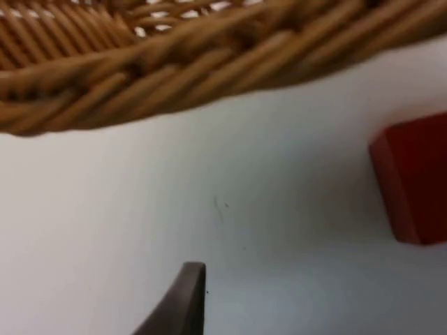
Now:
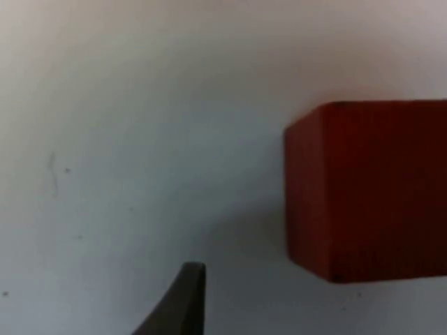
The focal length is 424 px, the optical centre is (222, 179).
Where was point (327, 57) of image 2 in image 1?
[391, 85]
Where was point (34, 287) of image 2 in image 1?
[221, 283]
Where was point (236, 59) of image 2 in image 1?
[323, 105]
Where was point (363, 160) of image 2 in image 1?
[421, 159]
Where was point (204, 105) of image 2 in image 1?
[307, 142]
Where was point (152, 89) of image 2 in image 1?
[269, 140]
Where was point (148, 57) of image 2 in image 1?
[262, 119]
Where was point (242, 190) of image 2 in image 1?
[346, 195]
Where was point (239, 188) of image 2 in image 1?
[345, 194]
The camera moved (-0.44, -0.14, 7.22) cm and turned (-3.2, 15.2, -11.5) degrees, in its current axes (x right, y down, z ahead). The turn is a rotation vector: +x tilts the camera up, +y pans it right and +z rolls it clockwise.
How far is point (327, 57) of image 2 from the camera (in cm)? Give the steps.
Match in image 1: (391, 85)
Lens distortion: small
Corrected for the turn = (391, 85) rotated by (3.2, -15.2, 11.5) degrees = (289, 90)
Disparity in x = 289 − 327 = -38 px
Pixels from centre = 289 − 222 = 67 px
Depth = (focal length × move right − pixels from centre × move ahead) ÷ disparity = (424 × (-0.44) − 67 × 7.22) ÷ (-38) = (-186.56 − 483.74) ÷ (-38) = -670.3 ÷ (-38) = 17.6 cm
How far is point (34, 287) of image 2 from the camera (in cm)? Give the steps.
Match in image 1: (221, 283)
Lens distortion: small
Corrected for the turn = (221, 283) rotated by (3.2, -15.2, 11.5) degrees = (88, 248)
Disparity in x = 88 − 34 = 54 px
Pixels from centre = 88 − 222 = -134 px
Depth = (focal length × move right − pixels from centre × move ahead) ÷ disparity = (424 × (-0.44) − (-134) × 7.22) ÷ 54 = (-186.56 − (-967.48)) ÷ 54 = 780.92 ÷ 54 = 14.5 cm
